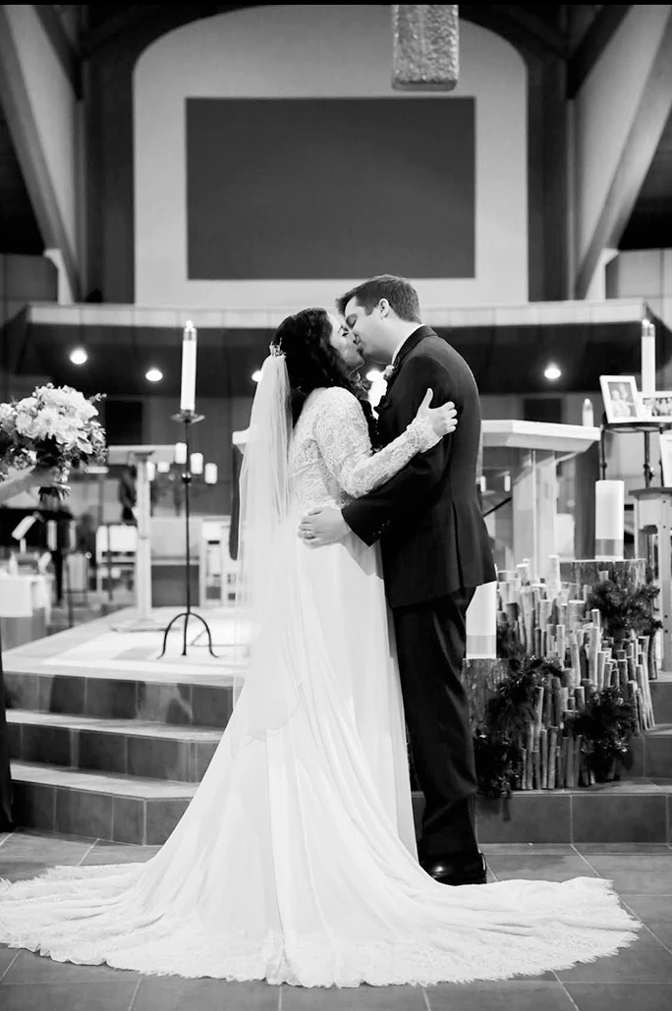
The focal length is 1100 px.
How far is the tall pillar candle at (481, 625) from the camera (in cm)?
360.9
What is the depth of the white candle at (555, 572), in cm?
423.4
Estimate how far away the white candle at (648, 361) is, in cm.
493.0
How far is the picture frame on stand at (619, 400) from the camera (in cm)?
468.0
